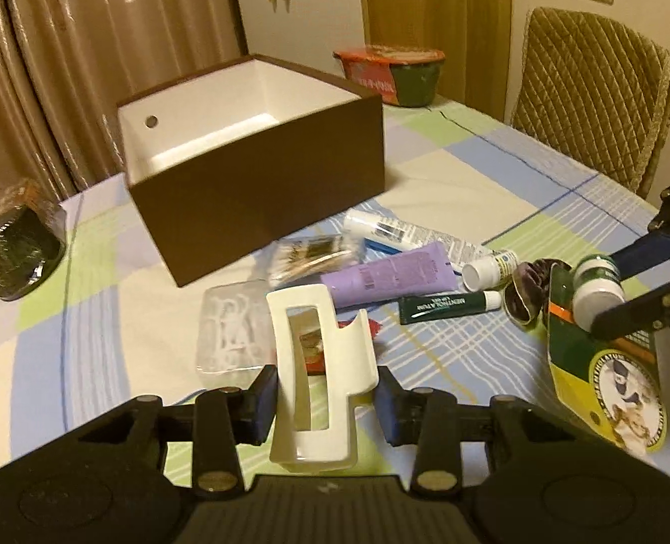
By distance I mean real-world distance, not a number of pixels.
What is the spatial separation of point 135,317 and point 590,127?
37.25 inches

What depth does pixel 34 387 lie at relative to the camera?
0.827 feet

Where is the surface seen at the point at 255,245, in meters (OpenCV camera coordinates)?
(-0.075, -0.025, 0.347)

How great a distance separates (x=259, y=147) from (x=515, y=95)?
92.9 centimetres

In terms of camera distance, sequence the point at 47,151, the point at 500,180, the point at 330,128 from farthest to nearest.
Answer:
the point at 47,151
the point at 500,180
the point at 330,128

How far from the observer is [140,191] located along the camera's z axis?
9.91 inches

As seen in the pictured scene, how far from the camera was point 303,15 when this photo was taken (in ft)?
2.573

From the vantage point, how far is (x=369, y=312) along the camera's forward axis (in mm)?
287

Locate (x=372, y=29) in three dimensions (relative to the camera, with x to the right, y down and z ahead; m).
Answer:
(0.075, -0.481, 0.628)

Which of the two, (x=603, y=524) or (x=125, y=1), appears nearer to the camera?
(x=603, y=524)

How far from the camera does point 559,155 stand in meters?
0.438

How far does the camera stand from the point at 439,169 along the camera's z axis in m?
0.427

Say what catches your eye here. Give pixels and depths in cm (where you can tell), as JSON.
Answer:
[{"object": "dark hair tie", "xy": [527, 289]}, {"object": "chair", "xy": [592, 88], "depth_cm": 63.1}, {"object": "purple tube", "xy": [391, 274], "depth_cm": 28.5}, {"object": "small dark green tube", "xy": [446, 307], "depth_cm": 27.1}, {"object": "white tube", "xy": [401, 231], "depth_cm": 31.9}, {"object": "clear floss-pick box", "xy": [232, 329]}]

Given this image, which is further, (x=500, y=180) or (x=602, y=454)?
(x=500, y=180)

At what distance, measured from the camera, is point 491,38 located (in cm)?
78.3

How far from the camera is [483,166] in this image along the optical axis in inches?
16.81

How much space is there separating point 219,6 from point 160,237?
1.221 metres

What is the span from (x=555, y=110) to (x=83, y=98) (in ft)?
4.890
